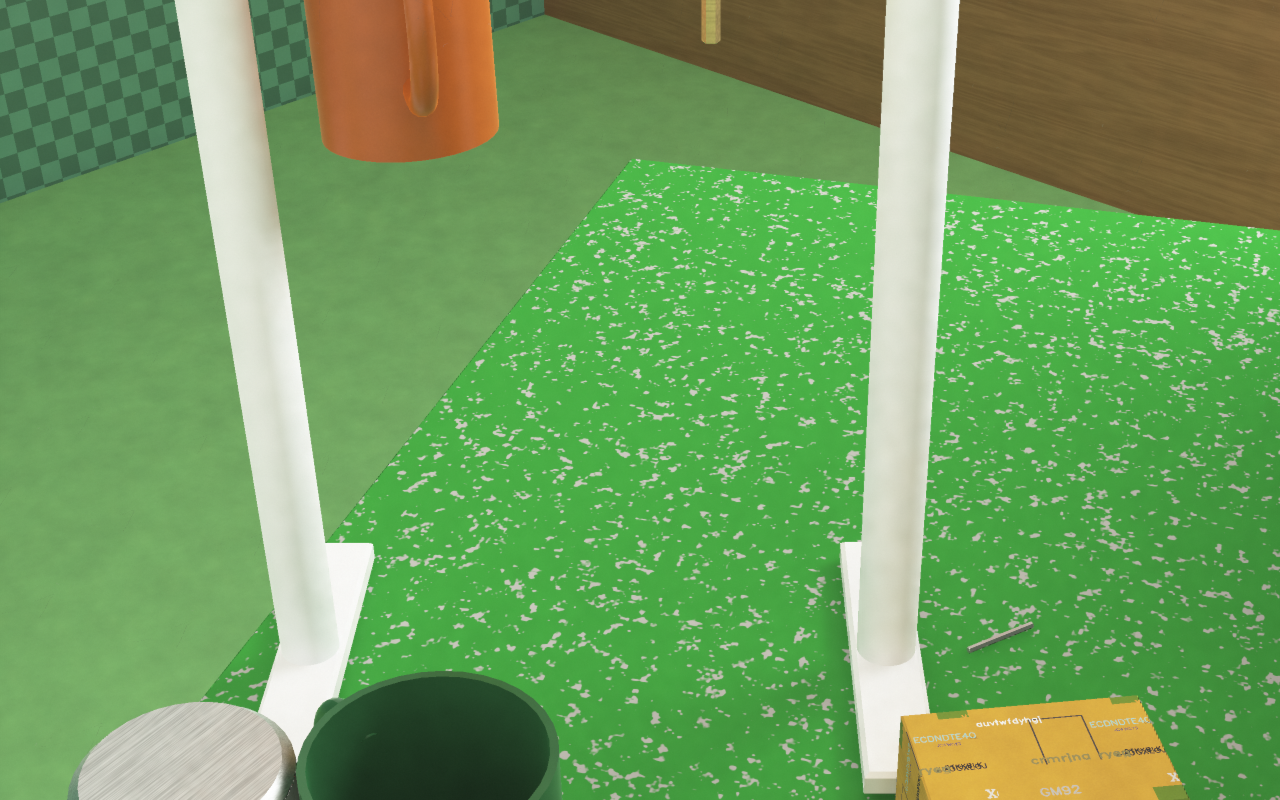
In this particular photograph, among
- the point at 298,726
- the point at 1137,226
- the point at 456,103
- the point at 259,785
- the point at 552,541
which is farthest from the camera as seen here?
the point at 1137,226

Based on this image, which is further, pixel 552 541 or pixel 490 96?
pixel 552 541

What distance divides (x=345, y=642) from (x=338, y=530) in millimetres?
103

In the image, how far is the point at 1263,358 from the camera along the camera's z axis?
3.358ft

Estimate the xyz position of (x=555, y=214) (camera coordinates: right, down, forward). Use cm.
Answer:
(-14.9, -32.6, 321.7)

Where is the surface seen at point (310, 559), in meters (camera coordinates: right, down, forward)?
(-0.139, 0.067, 0.771)

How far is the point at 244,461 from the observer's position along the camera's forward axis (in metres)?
2.563

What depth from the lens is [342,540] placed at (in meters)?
0.897

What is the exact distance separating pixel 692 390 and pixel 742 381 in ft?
0.096

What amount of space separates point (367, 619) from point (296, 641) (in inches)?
2.26

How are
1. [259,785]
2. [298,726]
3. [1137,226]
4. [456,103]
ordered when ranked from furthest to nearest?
1. [1137,226]
2. [298,726]
3. [456,103]
4. [259,785]

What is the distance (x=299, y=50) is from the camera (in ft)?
12.017

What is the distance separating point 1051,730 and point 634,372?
0.395m

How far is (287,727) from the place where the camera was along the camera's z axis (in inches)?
30.06

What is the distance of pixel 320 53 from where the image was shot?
0.671 meters

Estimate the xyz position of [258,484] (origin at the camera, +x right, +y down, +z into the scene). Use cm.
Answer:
(-15.7, 3.5, 75.2)

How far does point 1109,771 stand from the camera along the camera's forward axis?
67.6cm

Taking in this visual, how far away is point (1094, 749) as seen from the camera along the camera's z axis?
68.6 cm

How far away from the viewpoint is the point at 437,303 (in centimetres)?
294.7

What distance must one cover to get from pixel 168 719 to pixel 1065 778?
1.059 feet

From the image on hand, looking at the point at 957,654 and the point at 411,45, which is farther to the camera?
the point at 957,654

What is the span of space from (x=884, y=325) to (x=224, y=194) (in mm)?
254
